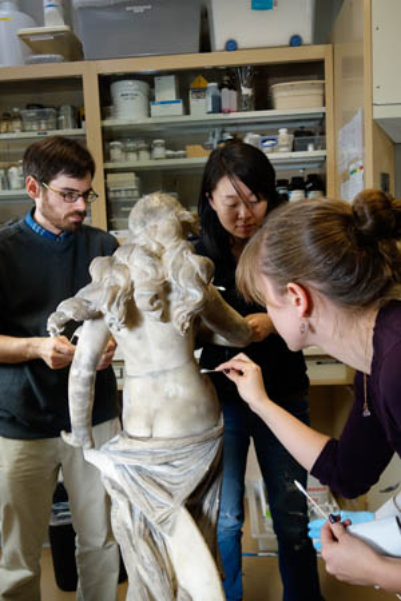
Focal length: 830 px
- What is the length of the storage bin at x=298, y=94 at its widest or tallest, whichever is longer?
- Roughly 0.22 m.
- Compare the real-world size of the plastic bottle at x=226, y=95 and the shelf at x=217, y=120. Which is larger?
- The shelf.
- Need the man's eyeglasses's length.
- Roughly 0.18 m.
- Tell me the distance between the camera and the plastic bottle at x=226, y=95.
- Roughly 3.65 m.
